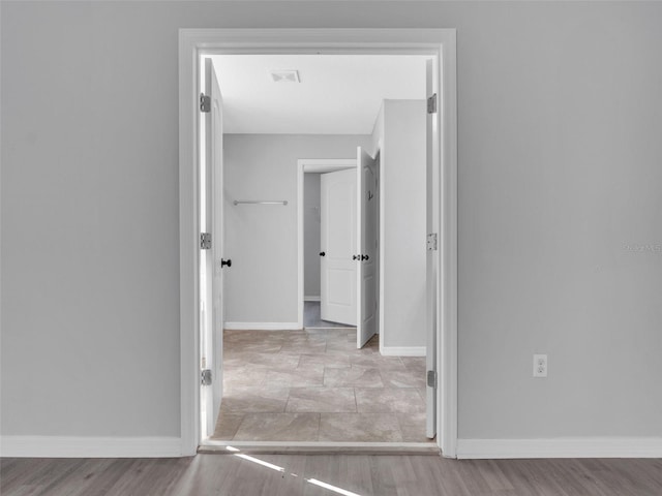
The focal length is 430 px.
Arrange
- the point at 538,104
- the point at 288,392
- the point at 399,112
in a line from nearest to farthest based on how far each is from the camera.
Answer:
1. the point at 538,104
2. the point at 288,392
3. the point at 399,112

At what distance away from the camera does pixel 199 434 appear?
7.18 ft

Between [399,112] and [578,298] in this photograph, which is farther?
[399,112]

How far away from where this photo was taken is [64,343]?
2.12 meters

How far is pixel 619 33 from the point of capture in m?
2.09

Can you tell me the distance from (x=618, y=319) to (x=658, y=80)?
1.18 m

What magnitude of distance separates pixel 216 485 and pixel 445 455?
1.08m

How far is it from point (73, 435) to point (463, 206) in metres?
2.22

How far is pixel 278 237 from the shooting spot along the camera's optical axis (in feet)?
17.9

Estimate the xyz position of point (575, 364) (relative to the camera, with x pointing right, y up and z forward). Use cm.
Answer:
(120, -57, 211)

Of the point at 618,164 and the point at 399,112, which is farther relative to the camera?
the point at 399,112

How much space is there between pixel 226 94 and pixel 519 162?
9.60 ft

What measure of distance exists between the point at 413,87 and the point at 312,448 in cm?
306

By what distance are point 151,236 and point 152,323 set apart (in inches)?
17.0

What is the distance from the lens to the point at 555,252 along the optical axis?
83.1 inches

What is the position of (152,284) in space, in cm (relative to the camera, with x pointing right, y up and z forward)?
(-88, -18, 212)

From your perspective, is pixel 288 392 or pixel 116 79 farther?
pixel 288 392

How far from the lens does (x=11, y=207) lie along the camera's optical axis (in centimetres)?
212

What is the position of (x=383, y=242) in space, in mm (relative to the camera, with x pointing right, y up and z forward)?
(502, 55, 4141)

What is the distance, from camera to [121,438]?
212 cm

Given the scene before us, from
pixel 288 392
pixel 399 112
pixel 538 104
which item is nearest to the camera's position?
pixel 538 104

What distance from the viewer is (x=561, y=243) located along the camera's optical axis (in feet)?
6.93

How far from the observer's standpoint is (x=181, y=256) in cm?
210
